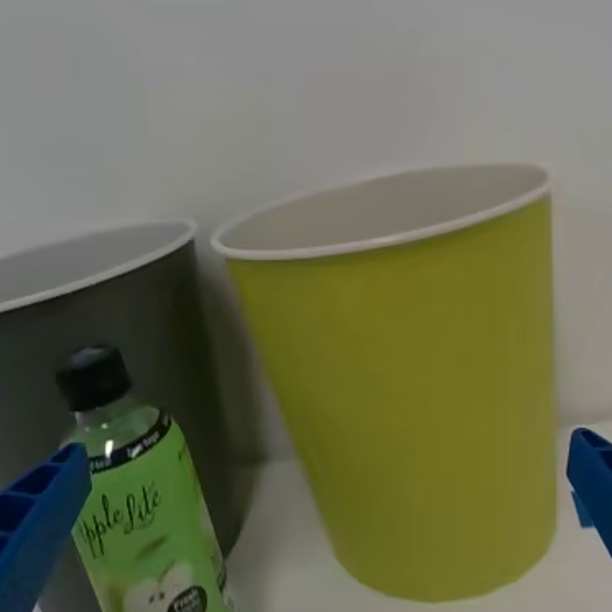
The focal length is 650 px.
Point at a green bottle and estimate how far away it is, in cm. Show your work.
Position in the image: (147, 538)
Edges: (82, 561), (210, 522)
Size in pixels = √((210 - 82)² + (561 - 522)²) = 134 px
Physical size ≈ 6.1 cm
Depth = focal length · physical size / size in pixels = 650 · 6.1 / 134 = 29.6 cm
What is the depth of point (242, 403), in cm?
55.0
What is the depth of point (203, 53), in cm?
45.3
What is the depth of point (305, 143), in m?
0.468
